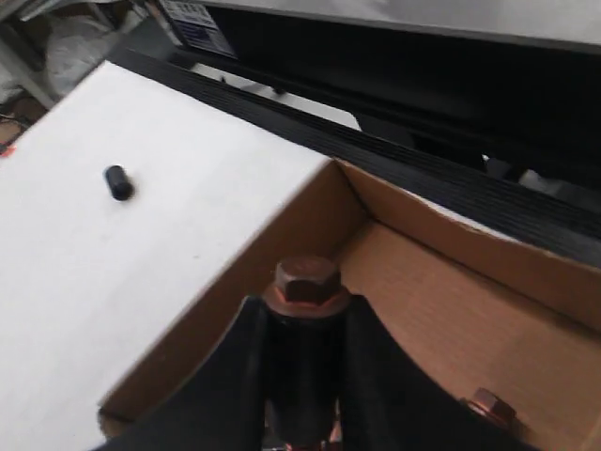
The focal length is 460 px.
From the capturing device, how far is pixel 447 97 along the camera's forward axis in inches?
12.22

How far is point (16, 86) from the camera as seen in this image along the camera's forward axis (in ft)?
5.994

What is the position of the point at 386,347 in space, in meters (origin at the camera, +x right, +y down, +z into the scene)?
(0.016, 0.028, 0.090)

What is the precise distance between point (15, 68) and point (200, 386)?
83.68 inches

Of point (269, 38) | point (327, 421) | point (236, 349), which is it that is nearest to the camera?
point (236, 349)

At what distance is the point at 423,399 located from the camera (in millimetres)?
73

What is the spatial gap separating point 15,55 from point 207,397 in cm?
217.9

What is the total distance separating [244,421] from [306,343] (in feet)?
0.112

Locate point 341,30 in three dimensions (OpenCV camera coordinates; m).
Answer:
(0.028, -0.137, 0.365)

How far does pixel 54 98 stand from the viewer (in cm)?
185.4

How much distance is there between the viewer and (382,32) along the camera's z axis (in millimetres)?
328

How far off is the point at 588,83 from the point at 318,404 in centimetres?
22.2

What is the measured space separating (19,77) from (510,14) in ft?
6.617

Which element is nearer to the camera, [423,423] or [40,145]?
[423,423]

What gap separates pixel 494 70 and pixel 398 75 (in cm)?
7.7

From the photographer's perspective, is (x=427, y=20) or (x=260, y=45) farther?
(x=260, y=45)

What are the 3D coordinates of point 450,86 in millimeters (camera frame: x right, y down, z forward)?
(95, -77, 305)

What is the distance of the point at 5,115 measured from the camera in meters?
1.809

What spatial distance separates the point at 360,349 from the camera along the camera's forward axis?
8.9 cm

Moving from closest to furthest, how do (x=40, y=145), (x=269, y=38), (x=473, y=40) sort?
(x=473, y=40) → (x=269, y=38) → (x=40, y=145)

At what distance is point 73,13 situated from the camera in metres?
2.050

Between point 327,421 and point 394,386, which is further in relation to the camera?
point 327,421

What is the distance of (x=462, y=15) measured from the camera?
0.920 ft
